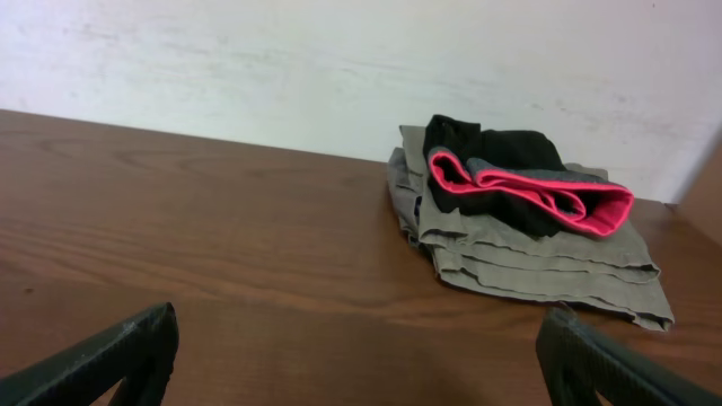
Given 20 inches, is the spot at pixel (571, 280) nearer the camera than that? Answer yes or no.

yes

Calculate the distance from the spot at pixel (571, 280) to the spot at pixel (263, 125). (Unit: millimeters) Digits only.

488

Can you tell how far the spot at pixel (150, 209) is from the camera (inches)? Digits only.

16.6

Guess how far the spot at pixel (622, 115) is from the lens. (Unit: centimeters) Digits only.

56.0

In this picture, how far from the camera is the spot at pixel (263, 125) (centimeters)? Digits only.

60.8

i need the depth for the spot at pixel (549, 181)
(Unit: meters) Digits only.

0.347

